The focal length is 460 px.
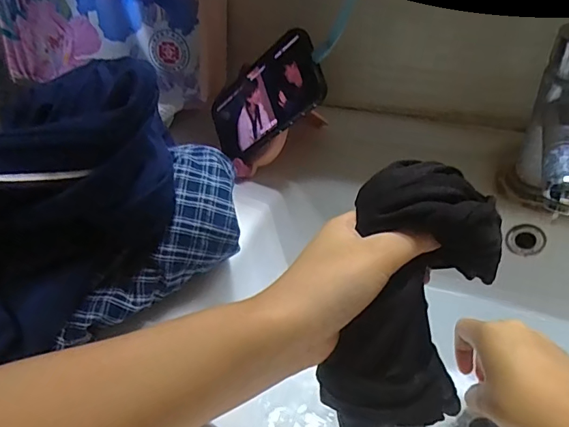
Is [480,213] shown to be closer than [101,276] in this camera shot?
Yes

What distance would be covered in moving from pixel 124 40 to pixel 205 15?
3.32 inches

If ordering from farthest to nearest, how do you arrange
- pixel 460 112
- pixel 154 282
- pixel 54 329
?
1. pixel 460 112
2. pixel 154 282
3. pixel 54 329

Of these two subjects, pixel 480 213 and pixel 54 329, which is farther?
pixel 54 329

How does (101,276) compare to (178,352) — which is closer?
(178,352)

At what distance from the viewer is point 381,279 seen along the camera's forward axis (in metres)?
0.255

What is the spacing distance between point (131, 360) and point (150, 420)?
1.24 inches

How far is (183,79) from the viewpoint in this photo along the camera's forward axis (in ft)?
1.579

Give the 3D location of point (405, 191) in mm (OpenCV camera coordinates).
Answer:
(70, -13, 264)

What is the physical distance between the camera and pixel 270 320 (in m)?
0.236

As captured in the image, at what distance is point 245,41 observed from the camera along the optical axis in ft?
1.812

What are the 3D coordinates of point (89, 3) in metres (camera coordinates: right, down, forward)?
(-0.186, -0.200, 0.435)

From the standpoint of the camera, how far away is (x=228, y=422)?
37.6 cm

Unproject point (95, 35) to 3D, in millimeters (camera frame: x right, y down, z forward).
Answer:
(-187, -175, 451)

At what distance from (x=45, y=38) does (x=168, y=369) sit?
0.392 meters

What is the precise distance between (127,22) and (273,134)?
0.179 metres

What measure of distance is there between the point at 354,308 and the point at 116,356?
0.127 metres

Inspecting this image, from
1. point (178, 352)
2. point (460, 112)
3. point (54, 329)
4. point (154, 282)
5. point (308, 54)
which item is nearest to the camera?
point (178, 352)

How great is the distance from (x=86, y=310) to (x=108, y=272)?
0.029 m

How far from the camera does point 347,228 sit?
11.03 inches

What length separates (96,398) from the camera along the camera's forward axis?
224mm

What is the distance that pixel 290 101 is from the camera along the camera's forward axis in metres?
0.420

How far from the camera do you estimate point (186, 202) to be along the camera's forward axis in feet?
1.090
